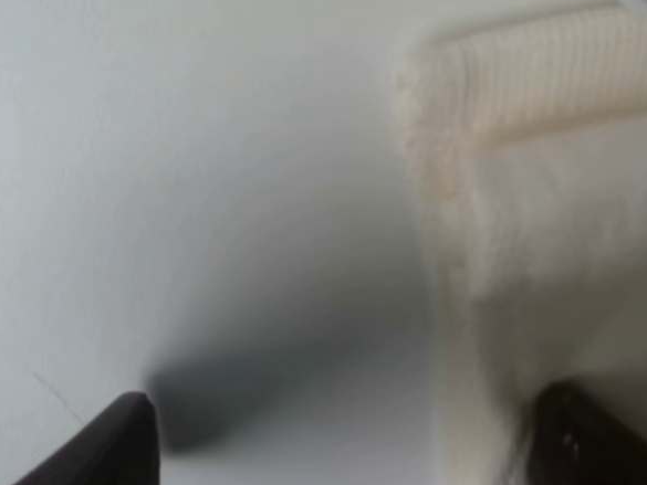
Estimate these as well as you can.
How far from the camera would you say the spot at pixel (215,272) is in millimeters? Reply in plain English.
The range from the camera to the spot at pixel (215,272) is 108 millimeters.
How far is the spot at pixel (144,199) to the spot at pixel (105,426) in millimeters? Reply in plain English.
Going straight from the spot at pixel (144,199) to the spot at pixel (105,426) covers 34 millimeters.
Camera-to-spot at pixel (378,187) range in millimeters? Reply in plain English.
The scene depth at the spot at pixel (378,187) is 102 millimeters.
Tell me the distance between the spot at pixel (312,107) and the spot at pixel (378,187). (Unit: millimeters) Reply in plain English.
The vector from the spot at pixel (312,107) to the spot at pixel (378,187) has a length of 16 millimeters.
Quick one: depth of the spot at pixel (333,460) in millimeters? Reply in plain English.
From where the picture was taken, the spot at pixel (333,460) is about 124 millimeters away.
